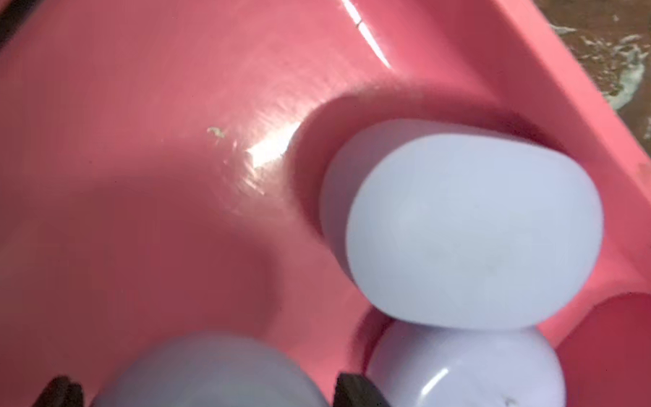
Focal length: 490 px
Operator: Please tell me the depth of the surface at (577, 183) as seen from the camera.
A. 11.9 cm
B. 19.0 cm
C. 7.4 cm
D. 4.6 cm
Robot: A. 11.9 cm
Operator: Please tell me the depth of the surface at (482, 11) as seen from the camera.
A. 1.2 cm
B. 9.9 cm
C. 4.9 cm
D. 2.4 cm
Robot: B. 9.9 cm
Operator: Please tell me the depth of the surface at (312, 33) as seen from the camera.
A. 11.5 cm
B. 19.8 cm
C. 34.0 cm
D. 6.7 cm
Robot: A. 11.5 cm
Operator: Please tell me the depth of the surface at (625, 75) as seen from the camera.
A. 19.2 cm
B. 40.4 cm
Robot: A. 19.2 cm
